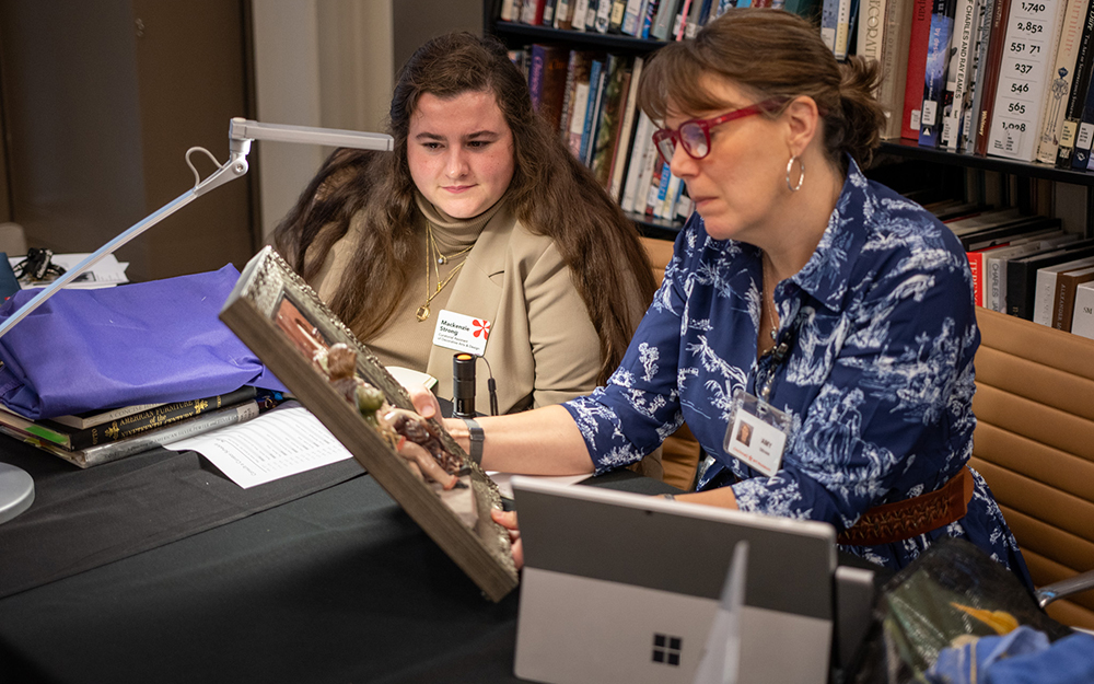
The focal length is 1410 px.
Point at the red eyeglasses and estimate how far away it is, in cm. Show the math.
Position in the image: (701, 130)
Endpoints: (658, 150), (783, 97)
Size in pixels = √((783 - 658)² + (150 - 97)²) = 136 px
True size ≈ 13.0 cm
Depth = focal length × true size / size in pixels = 1410 × 13.0 / 136 = 134.8 cm
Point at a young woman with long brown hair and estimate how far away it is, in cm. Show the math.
Position in the image: (474, 236)
Endpoints: (336, 151), (612, 368)
Size in pixels = √((612 - 336)² + (368 - 151)²) = 351 px
True size ≈ 46.7 cm
Depth = focal length × true size / size in pixels = 1410 × 46.7 / 351 = 187.6 cm
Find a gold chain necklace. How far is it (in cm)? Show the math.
Position in the image: (437, 269)
Endpoints: (422, 322), (431, 224)
Size in pixels = √((431 - 422)² + (322 - 224)²) = 98 px
True size ≈ 13.5 cm
Depth = focal length × true size / size in pixels = 1410 × 13.5 / 98 = 194.2 cm
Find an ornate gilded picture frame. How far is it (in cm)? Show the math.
Position in the image: (358, 428)
Endpoints: (243, 270), (515, 586)
Size in pixels = √((515 - 243)² + (586 - 270)²) = 417 px
True size ≈ 35.1 cm
Depth = focal length × true size / size in pixels = 1410 × 35.1 / 417 = 118.7 cm
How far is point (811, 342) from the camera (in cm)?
138.3
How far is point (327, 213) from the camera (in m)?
2.042
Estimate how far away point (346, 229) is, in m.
2.011
